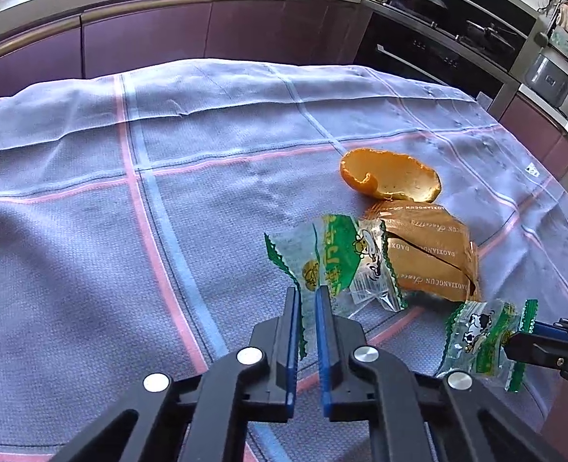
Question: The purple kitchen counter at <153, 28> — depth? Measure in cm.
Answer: 47.9

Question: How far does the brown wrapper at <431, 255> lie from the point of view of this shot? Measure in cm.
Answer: 16.7

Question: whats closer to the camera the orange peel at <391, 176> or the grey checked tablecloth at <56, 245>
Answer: grey checked tablecloth

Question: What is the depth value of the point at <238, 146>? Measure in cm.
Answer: 22.0

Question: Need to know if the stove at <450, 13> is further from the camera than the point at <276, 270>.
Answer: yes

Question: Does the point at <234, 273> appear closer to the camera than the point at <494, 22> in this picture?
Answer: yes

